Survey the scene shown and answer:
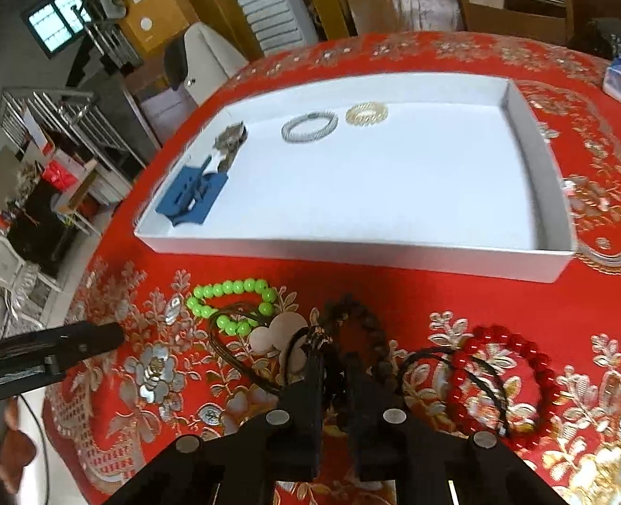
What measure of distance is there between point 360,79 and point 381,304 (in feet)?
0.783

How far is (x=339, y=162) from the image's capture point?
0.239 meters

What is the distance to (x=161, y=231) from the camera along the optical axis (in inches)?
10.74

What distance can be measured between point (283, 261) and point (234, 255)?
43 mm

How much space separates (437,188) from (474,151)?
0.188 feet

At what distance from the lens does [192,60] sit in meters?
0.737

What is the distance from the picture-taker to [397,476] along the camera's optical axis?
5.8 centimetres

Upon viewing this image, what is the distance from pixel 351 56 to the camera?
0.409m

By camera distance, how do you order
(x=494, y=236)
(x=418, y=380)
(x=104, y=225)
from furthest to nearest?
(x=104, y=225) → (x=494, y=236) → (x=418, y=380)

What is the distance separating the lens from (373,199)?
0.204 metres

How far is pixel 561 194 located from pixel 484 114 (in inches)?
5.67

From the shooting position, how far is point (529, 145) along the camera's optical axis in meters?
0.171

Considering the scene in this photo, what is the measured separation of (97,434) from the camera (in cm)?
17.7

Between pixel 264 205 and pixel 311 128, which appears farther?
pixel 311 128

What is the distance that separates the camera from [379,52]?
1.276 feet

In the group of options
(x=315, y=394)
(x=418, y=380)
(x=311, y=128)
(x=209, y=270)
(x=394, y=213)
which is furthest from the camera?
(x=311, y=128)

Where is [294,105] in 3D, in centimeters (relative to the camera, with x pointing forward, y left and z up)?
(31.5, 2.0, 17.4)

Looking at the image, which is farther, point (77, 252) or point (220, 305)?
point (77, 252)

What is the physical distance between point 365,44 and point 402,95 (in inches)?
11.33

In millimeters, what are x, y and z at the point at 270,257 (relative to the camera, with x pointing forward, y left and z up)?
(206, 28, -3)

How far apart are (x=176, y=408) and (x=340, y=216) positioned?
180mm

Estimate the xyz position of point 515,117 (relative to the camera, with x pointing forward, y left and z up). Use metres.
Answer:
(0.198, -0.183, 0.131)
